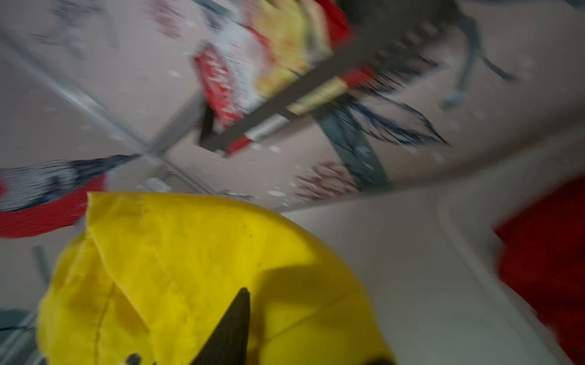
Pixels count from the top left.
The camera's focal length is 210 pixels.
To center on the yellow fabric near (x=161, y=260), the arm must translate left.
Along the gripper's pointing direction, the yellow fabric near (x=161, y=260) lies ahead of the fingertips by 0.04 meters.
